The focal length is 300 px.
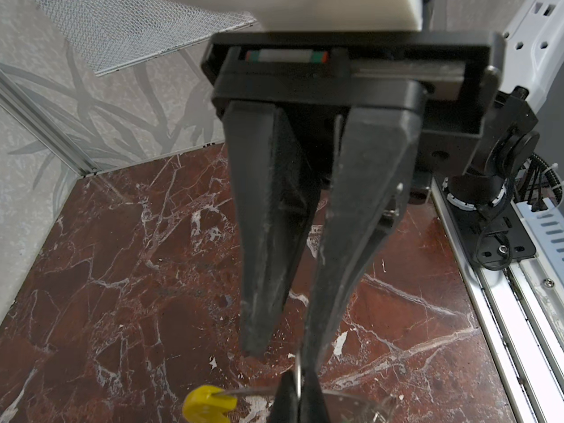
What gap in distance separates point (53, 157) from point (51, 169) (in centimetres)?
2.8

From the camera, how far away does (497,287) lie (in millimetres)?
321

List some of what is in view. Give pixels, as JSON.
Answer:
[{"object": "keyring", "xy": [343, 397]}, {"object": "yellow sleeve", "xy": [205, 409]}]

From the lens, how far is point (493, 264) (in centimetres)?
32.8

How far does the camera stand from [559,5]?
0.798 feet

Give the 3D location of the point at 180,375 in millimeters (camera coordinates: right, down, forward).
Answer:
(-124, 190, 379)

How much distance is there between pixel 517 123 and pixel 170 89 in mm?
603

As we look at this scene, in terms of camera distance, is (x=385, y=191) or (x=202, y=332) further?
(x=202, y=332)

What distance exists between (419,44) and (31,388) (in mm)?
589

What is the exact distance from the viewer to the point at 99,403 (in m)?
0.392

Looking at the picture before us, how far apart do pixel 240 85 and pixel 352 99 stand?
0.129 feet

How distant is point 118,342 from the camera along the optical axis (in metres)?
0.437

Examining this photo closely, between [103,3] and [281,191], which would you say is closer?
[281,191]

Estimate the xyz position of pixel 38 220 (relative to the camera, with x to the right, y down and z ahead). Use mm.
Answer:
(-496, 18, 655)

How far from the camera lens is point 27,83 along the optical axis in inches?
24.86

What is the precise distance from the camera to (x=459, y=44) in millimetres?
84

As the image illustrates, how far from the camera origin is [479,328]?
30.4 cm

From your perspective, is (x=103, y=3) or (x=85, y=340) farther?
(x=103, y=3)
